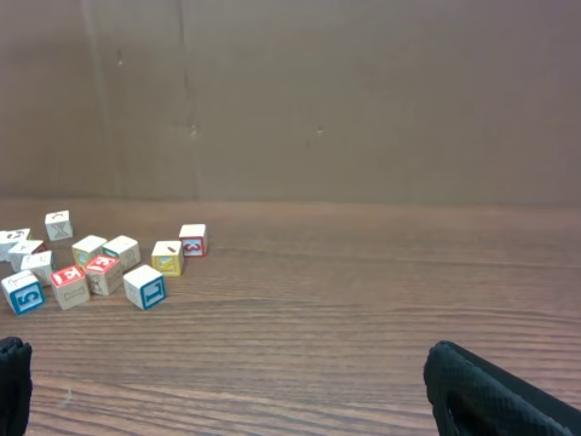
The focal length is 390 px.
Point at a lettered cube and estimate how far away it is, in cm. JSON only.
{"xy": [22, 290], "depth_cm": 40.2}
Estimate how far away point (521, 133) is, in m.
0.532
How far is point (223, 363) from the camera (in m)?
0.331
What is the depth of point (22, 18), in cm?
56.7
